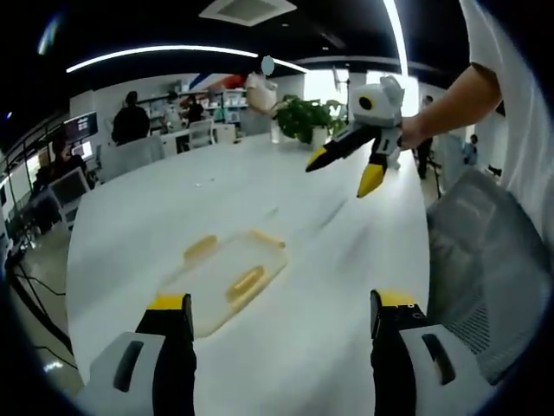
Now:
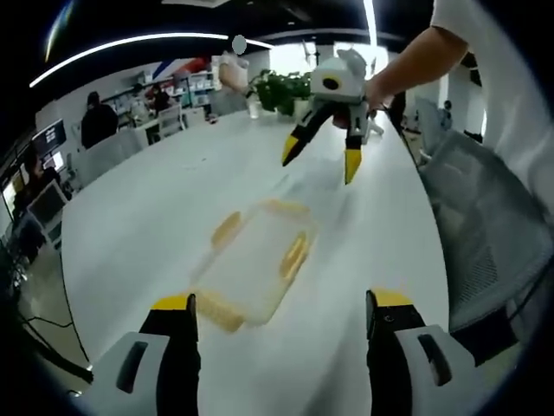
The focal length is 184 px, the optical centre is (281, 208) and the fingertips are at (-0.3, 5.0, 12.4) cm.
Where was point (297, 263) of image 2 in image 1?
[249, 293]
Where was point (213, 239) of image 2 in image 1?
[185, 256]
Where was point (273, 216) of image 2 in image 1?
[250, 245]
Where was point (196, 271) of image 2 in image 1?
[167, 280]
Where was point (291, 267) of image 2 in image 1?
[239, 296]
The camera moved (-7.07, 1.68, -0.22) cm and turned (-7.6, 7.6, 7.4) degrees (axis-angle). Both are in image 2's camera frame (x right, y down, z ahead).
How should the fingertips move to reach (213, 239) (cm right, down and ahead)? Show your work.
Same point in image 1: (185, 256)
Lens distortion: too large to triangulate
Depth by eye ~ 21.3 cm
Right of the camera ~ -8.4 cm
Down from the camera ~ 3.9 cm
Offset = (right, down, depth) - fingertips = (-8.4, 3.9, 21.3) - (-0.3, 5.0, 12.4) = (-8.1, -1.1, 8.9) cm
Between the fingers? no
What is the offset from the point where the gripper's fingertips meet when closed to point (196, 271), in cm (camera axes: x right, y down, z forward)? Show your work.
Same point in image 1: (167, 280)
Lens distortion: too large to triangulate
Depth by eye ~ 20.7 cm
Right of the camera ~ -10.8 cm
Down from the camera ~ 8.1 cm
Offset = (right, down, depth) - fingertips = (-10.8, 8.1, 20.7) - (-0.3, 5.0, 12.4) = (-10.5, 3.1, 8.3) cm
Between the fingers? no
